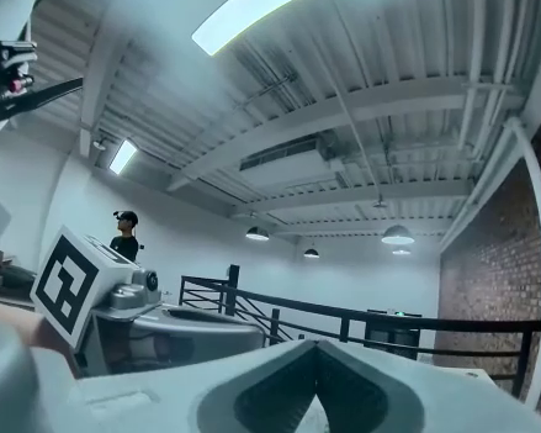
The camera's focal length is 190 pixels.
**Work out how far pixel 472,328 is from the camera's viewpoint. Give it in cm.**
60.9 centimetres

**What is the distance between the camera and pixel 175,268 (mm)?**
4322 millimetres

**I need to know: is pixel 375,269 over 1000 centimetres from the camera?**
no

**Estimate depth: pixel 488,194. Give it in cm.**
141.3 centimetres

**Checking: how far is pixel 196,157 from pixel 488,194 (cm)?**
460.1 centimetres

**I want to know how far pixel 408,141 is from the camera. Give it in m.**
1.841 metres

